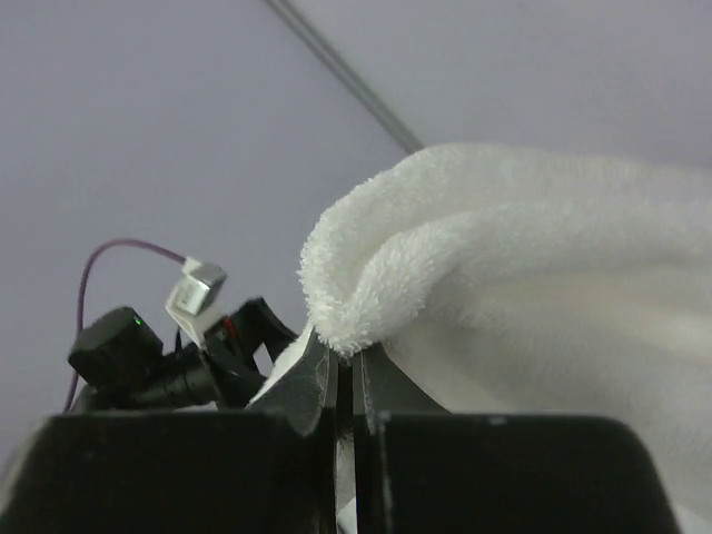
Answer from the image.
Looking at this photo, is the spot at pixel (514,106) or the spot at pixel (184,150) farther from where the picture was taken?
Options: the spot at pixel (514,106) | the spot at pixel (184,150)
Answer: the spot at pixel (184,150)
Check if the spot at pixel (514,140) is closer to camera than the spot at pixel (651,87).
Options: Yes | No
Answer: No
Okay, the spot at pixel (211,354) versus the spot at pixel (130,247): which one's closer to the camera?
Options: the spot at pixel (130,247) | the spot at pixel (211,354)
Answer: the spot at pixel (211,354)
